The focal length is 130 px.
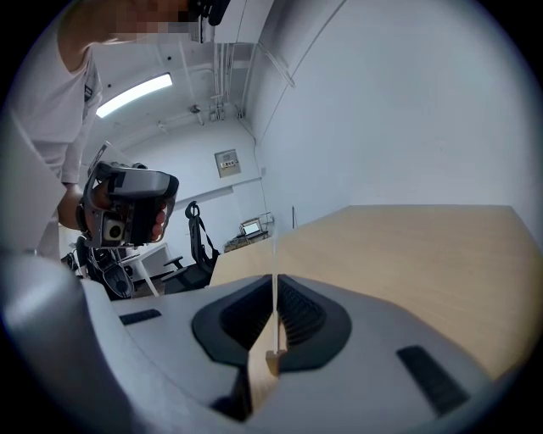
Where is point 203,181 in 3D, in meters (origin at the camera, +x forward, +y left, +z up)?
(2.285, 1.403, 0.641)

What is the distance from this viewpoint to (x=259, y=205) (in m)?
2.654

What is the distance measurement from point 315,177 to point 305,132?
0.445m

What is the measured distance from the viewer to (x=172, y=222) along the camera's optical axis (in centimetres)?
218.5

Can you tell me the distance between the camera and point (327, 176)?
1.036m

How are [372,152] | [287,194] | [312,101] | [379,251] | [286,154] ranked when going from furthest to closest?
[287,194] → [286,154] → [312,101] → [372,152] → [379,251]

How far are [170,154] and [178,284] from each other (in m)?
2.503

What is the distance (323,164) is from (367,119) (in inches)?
20.14

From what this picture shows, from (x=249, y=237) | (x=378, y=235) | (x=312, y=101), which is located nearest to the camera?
(x=378, y=235)

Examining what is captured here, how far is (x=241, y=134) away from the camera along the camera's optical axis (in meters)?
2.403

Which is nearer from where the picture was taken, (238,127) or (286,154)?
(286,154)

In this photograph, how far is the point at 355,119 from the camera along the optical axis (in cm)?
61.2

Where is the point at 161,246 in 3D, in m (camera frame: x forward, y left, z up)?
(2.008, 2.232, -0.630)

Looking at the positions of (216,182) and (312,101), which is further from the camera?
(216,182)

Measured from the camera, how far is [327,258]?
13.84 inches

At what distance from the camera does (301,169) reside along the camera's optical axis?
1.343 metres

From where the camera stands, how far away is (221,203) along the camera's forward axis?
2.458m

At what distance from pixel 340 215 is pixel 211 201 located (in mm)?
2377

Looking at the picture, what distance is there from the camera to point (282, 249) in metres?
0.512

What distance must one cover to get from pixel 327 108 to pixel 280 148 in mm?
917

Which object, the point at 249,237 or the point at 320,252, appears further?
the point at 249,237

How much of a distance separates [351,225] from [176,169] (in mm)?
2958

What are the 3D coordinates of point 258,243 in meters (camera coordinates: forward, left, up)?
(0.673, 0.088, -0.157)
